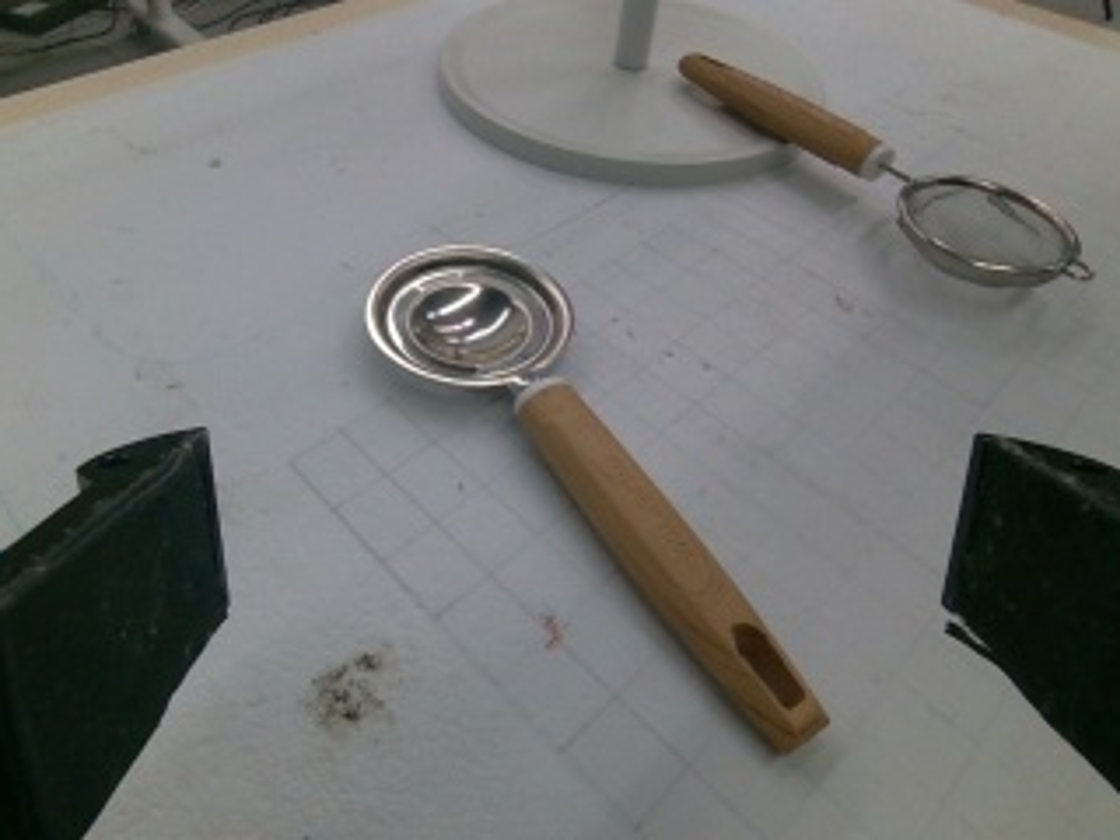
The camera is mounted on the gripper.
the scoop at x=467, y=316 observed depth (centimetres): 27.0
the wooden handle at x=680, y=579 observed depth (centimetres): 20.0
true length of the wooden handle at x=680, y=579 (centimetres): 12.1
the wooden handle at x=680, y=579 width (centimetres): 2.0
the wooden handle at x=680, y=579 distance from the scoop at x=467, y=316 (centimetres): 12.1
